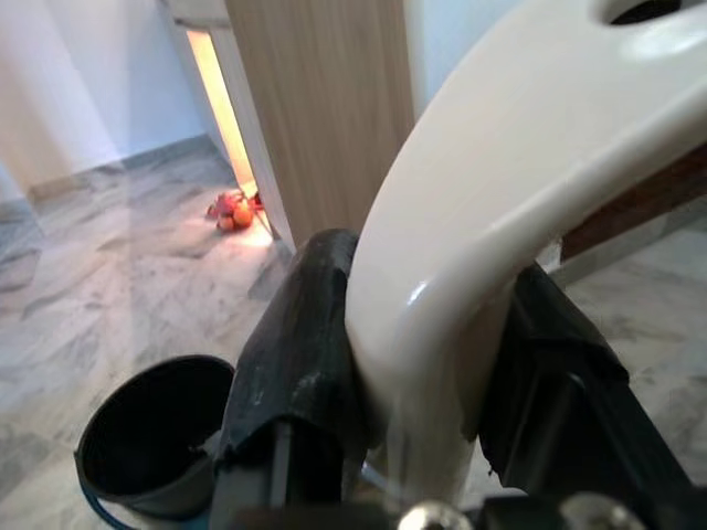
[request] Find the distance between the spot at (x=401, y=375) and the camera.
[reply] 61 millimetres from the camera.
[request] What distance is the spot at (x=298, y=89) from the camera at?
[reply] Close to 1124 millimetres.
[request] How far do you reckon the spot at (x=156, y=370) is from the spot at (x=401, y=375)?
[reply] About 931 millimetres, straight-line.
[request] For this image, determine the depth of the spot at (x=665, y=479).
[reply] 62 millimetres from the camera.
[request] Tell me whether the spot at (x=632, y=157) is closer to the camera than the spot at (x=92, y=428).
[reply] yes
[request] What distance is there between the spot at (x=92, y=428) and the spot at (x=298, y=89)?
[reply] Estimated: 864 millimetres.
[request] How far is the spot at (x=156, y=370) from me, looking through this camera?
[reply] Close to 878 millimetres.
